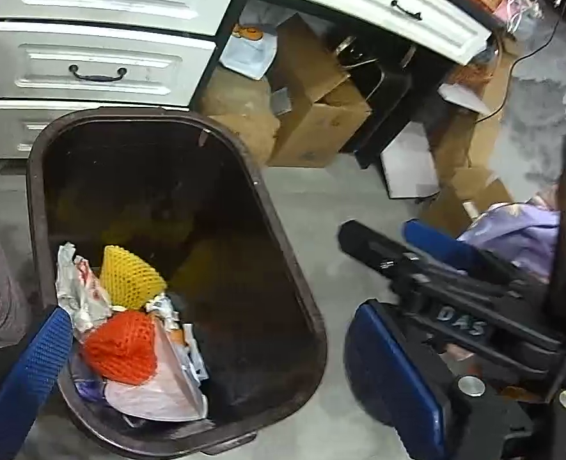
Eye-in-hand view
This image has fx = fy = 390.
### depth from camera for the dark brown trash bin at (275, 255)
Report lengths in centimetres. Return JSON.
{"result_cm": 35.4}

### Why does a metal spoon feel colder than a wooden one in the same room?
Metal conducts heat away from your hand faster than wood does.

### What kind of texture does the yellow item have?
A bumpy, knitted-looking texture

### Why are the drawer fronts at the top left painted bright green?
They aren't green; those drawer fronts are white.

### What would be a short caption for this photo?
Looking down into a dark bin

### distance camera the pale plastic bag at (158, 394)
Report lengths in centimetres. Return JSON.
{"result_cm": 38.3}

